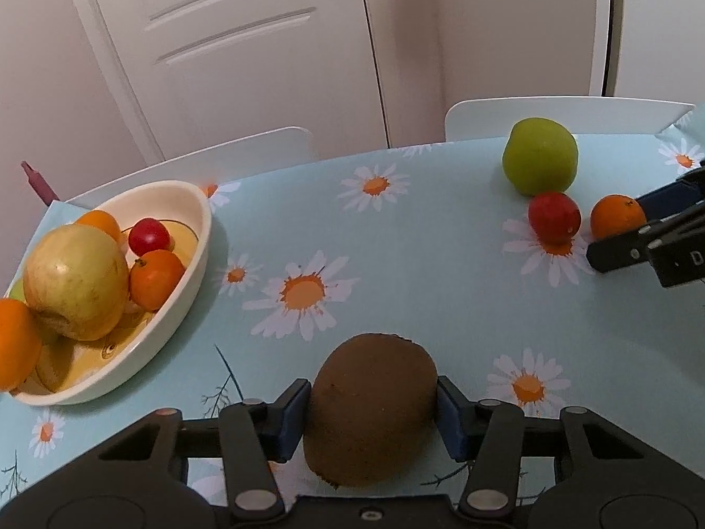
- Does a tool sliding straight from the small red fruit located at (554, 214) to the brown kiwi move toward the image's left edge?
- yes
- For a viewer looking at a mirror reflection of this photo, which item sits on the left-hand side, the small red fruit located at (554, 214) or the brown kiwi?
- the small red fruit
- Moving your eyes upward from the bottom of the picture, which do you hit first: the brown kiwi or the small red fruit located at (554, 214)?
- the brown kiwi
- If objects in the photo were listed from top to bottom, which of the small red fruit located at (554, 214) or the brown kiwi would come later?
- the brown kiwi
